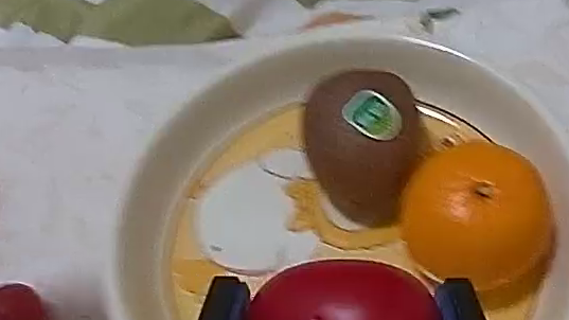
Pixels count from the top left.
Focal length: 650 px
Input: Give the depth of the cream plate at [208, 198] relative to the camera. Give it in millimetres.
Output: 298
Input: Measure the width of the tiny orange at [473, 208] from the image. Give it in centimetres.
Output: 5.6
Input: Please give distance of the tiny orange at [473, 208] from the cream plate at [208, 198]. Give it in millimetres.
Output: 128
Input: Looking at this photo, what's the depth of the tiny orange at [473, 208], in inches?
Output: 9.0
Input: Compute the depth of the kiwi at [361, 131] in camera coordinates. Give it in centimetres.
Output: 26.3
